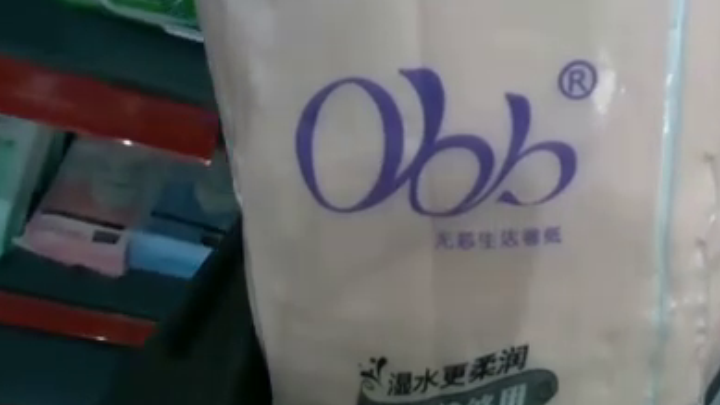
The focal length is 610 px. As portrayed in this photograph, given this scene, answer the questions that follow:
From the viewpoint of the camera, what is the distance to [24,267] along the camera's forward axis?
2.464ft

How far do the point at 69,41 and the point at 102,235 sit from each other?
1.270ft

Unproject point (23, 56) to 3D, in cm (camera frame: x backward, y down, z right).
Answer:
(-41.0, -9.2, -20.9)

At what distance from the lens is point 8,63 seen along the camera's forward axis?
1.339 ft

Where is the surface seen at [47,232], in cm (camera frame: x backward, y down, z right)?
(-75.5, 3.4, -35.9)

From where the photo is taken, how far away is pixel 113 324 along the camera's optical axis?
755mm

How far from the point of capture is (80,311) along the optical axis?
2.442ft

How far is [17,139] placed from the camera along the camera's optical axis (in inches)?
29.01

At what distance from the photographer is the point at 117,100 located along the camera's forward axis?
412mm

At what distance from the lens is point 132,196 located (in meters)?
0.787

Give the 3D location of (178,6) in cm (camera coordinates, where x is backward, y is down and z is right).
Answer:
(-40.2, -12.5, -11.4)

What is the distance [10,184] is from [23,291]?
12.2 centimetres

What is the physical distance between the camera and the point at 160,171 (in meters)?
0.805

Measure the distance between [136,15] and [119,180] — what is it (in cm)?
41.4

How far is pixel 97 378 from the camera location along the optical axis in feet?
3.479
